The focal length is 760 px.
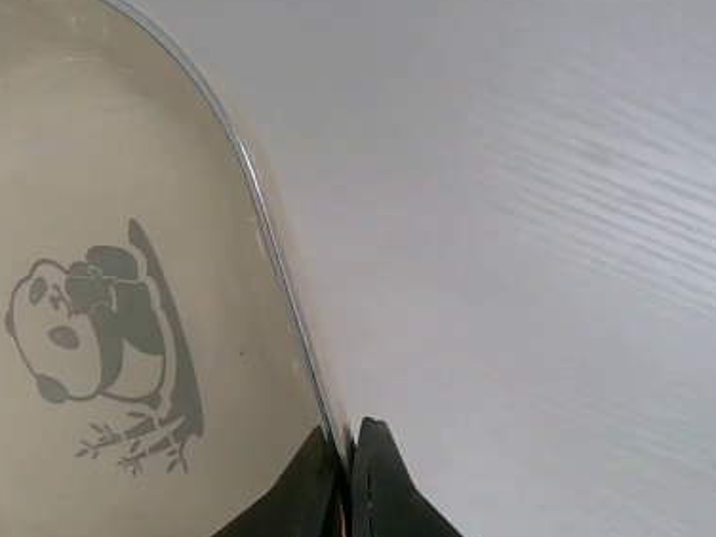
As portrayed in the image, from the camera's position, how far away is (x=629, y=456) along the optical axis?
0.828 ft

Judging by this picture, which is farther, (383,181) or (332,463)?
(383,181)

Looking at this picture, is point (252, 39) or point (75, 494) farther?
point (252, 39)

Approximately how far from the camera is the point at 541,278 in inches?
10.20

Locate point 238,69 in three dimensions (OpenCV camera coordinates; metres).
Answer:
(-0.042, -0.071, 0.278)

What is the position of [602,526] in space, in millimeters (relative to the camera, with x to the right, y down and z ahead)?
(86, 90, 253)

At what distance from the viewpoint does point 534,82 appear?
26.2cm

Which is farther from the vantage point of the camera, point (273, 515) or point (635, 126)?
point (635, 126)

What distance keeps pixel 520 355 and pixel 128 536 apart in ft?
0.464

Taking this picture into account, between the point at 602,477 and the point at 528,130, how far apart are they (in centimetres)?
12.3

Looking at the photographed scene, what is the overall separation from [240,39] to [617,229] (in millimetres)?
149

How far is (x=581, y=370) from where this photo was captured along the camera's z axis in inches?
10.08

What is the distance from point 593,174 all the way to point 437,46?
2.73 inches

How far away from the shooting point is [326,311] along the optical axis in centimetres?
27.0

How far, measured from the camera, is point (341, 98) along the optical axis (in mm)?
272

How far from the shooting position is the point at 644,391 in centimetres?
25.2

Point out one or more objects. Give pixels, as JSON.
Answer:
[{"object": "cream plate", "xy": [16, 318]}]

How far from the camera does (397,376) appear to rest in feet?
0.873
